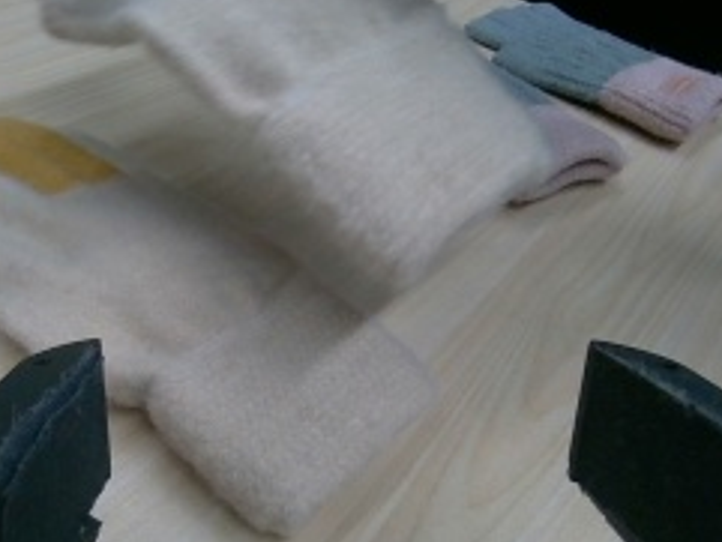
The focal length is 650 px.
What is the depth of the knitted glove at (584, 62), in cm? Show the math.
Actual size ≈ 15.2 cm
Opposite edges: (480, 18), (714, 118)
Size in the image = √((714 − 480)² + (118 − 18)²) = 254 px
Distance = focal length × actual size / size in the image = 650 × 15.2 / 254 = 38.9 cm
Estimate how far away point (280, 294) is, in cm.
20.4
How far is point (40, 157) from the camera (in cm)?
23.7
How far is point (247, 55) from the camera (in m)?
0.16
